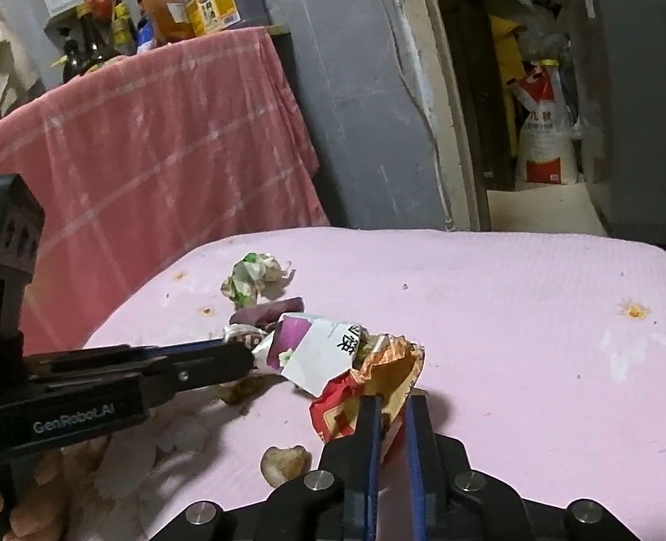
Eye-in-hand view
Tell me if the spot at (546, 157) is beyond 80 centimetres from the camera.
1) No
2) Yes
2) Yes
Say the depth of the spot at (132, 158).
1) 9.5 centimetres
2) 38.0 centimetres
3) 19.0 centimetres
2) 38.0 centimetres
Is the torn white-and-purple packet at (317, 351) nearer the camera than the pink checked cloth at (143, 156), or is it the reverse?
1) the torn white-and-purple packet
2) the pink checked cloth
1) the torn white-and-purple packet
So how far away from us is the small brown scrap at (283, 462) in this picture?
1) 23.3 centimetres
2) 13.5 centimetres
2) 13.5 centimetres
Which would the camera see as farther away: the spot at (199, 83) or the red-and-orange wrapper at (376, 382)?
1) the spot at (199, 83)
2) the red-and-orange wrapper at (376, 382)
1) the spot at (199, 83)
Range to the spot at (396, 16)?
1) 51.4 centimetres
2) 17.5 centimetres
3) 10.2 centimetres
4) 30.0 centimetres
1) 51.4 centimetres
